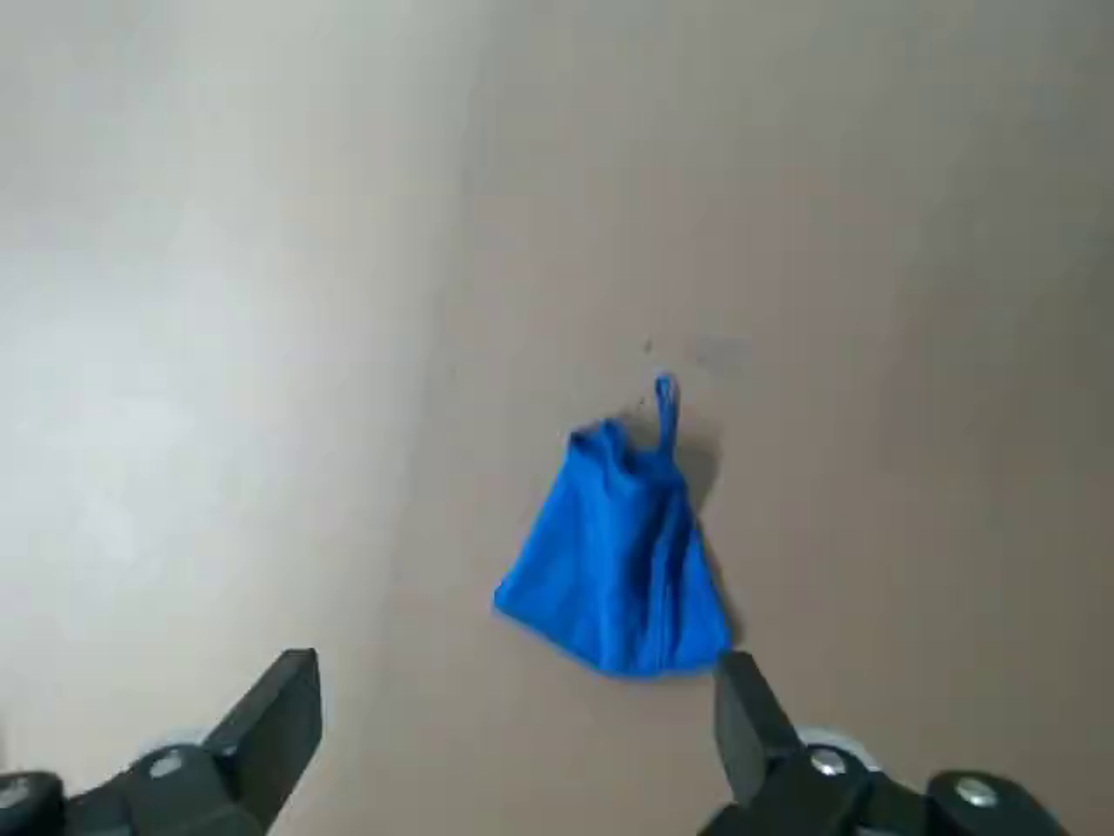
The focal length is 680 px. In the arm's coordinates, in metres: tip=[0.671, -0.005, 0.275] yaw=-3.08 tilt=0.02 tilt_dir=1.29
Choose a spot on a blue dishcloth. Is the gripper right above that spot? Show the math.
Blue dishcloth: at (610, 579)
Where the gripper would land: (550, 449)
Offset right in the picture ≈ 0.037 m
Offset up in the picture ≈ -0.080 m
Picture right, in the arm's axes = (cos(yaw), sin(yaw)) = (cos(-3.08), sin(-3.08)) = (-0.998, -0.062)
Picture up, in the arm's axes = (-sin(yaw), cos(yaw)) = (0.062, -0.998)
Move = offset right * picture right + offset up * picture up = 0.037 * (-0.998, -0.062) + (-0.080) * (0.062, -0.998) = (-0.042, 0.078) m
New position = tip + move = (0.671, -0.005) + (-0.042, 0.078) = (0.629, 0.073) m
Distance to move = sqrt((-0.042)^2 + 0.078^2) = 0.089 m
Lined up (within 0.02 m)? 0.089 >= 0.02, so no
